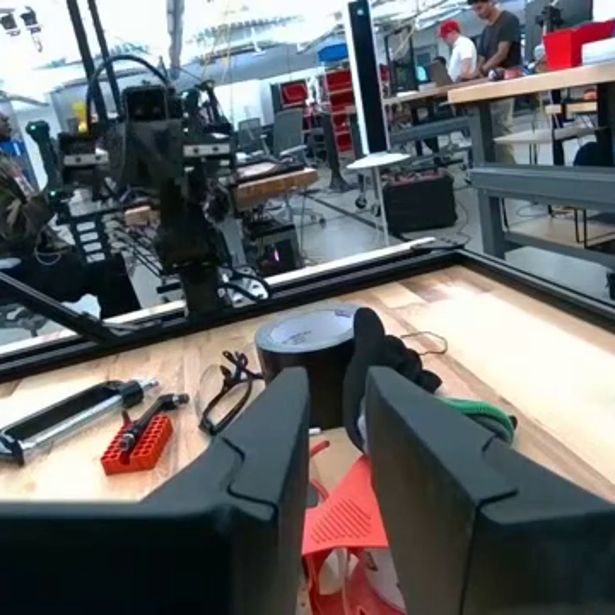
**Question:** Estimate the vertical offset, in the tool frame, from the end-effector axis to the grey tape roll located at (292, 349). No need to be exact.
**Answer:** You'd move 0.13 m down.

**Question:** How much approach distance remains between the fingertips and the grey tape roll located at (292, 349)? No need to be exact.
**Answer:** That'd be 0.31 m.

